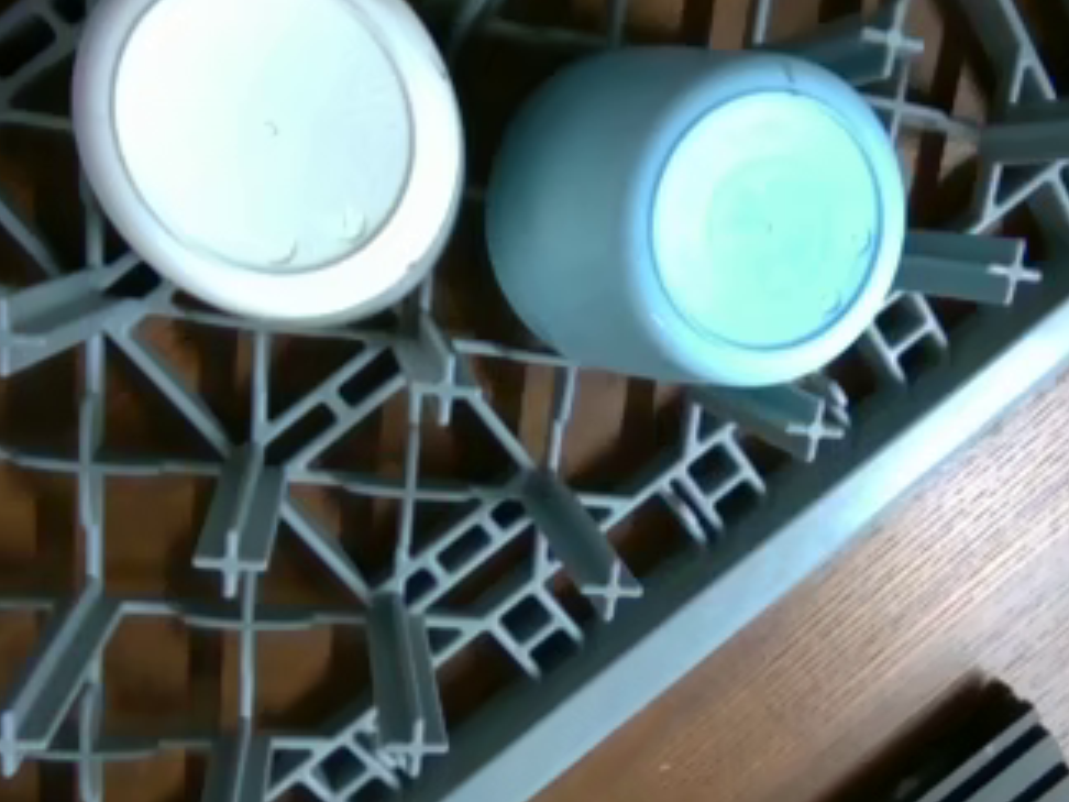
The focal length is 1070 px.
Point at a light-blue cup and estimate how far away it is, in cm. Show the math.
Pixel: (694, 206)
Endpoints: (682, 382), (707, 49)
Span in pixels = sqrt((707 - 682)^2 + (382 - 49)^2) = 334 px
Actual span ≈ 5.7 cm
Depth = focal length * actual span / span in pixels = 1070 * 5.7 / 334 = 18.3 cm
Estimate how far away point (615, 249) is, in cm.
18.8
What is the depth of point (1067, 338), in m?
0.305
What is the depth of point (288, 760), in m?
0.297
